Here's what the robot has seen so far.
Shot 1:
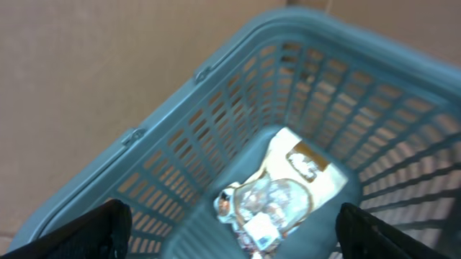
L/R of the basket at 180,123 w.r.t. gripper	left
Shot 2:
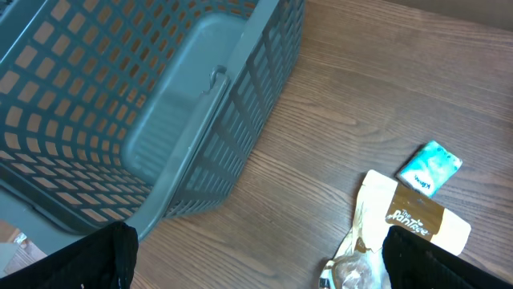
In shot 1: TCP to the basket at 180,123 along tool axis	18.3cm
